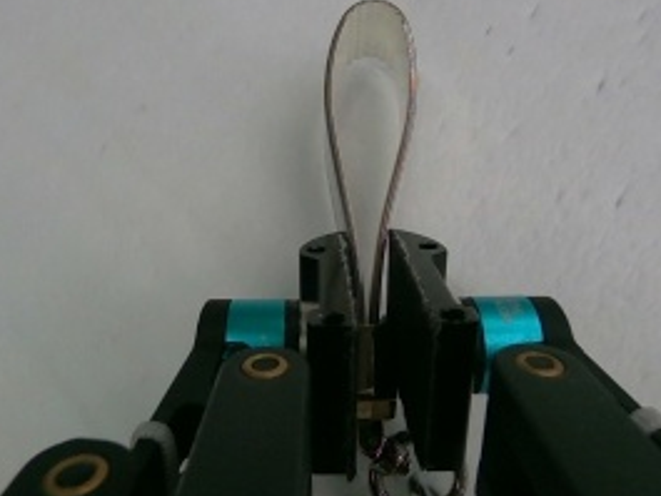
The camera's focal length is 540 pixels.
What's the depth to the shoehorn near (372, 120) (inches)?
Somewhere near 5.3 in.
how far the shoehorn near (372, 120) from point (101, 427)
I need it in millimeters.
Around 93 mm.
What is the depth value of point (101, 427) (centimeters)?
10.6 cm, roughly.
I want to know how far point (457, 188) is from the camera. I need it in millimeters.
Roughly 127 mm.
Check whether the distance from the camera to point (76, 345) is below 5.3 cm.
No
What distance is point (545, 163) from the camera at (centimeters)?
Point (545, 163) sits about 12.9 cm away.
